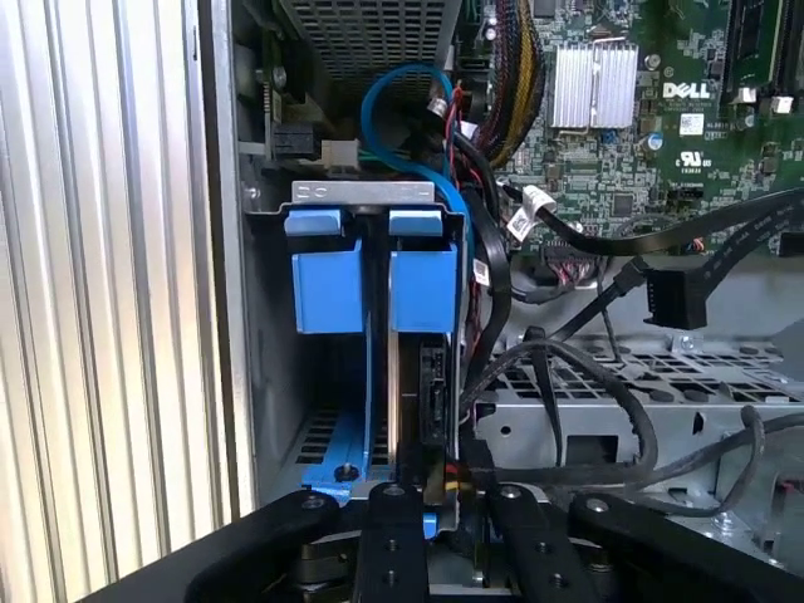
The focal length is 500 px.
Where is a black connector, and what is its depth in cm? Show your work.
Pixel: (676, 295)
Opposite edges: (675, 269), (675, 327)
Apparent size = 327 − 269 = 58 px
Real size ≈ 1.3 cm
Depth = focal length × real size ÷ apparent size = 500 × 1.3 ÷ 58 = 11.2 cm
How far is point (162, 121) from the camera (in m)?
0.299
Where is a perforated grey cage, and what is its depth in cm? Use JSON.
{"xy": [361, 38], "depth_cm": 16.7}
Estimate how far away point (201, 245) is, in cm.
31.1
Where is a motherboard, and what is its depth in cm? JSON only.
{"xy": [710, 138], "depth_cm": 27.7}
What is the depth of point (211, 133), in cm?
13.8
